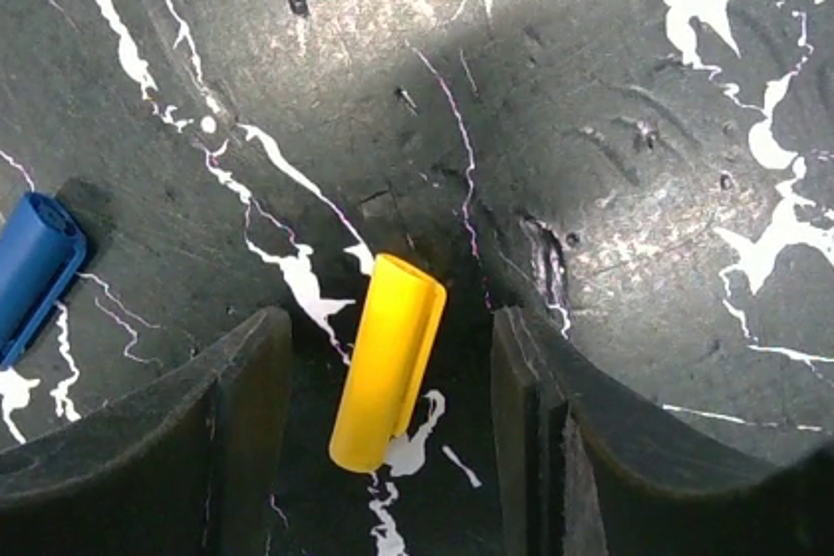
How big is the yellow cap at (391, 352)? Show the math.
Physical size ≈ 4.1 cm
Edge pixels: (362, 471), (413, 269)
Apparent size = sqrt((413 - 362)^2 + (471 - 269)^2) = 208 px
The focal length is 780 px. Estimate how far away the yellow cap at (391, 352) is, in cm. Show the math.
Distance = focal length * physical size / apparent size = 780 * 4.1 / 208 = 15.4 cm
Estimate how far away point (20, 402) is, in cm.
15.8
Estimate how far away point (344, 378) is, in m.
0.155
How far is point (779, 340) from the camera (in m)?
0.152
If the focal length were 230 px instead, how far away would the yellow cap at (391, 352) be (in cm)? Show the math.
Distance = focal length * physical size / apparent size = 230 * 4.1 / 208 = 4.5 cm
